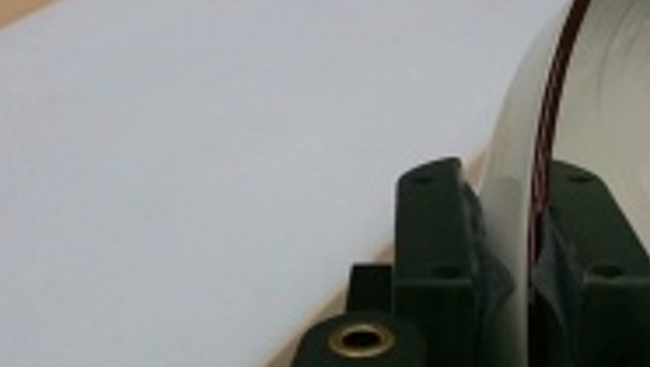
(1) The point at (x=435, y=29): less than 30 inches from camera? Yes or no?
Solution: yes
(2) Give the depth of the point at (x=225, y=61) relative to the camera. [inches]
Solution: roughly 15.6 inches
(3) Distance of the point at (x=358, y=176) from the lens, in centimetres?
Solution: roughly 34.6 centimetres
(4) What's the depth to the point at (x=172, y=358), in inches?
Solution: roughly 11.2 inches
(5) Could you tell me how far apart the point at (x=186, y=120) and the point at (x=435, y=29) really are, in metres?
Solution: roughly 0.145 metres
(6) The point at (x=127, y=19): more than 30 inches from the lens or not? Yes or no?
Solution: no
